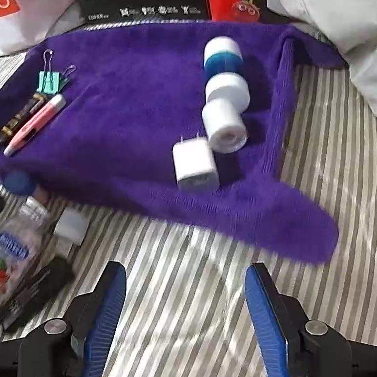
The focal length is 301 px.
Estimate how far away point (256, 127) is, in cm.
23.7
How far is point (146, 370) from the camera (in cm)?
16.3
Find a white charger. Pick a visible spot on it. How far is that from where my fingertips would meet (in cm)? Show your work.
Where the fingertips would meet: at (188, 275), depth ≈ 12.9 cm
White charger: at (194, 163), depth ≈ 19.8 cm
Forward = object depth - fingertip depth = 19.8 - 12.9 = 6.9 cm
Right of the fingertips ≈ 0.4 cm
Down from the fingertips ≈ -5.5 cm
Distance = √(forward² + right² + down²) = √(6.9² + 0.4² + (-5.5)²) = 8.8 cm
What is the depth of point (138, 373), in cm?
16.2
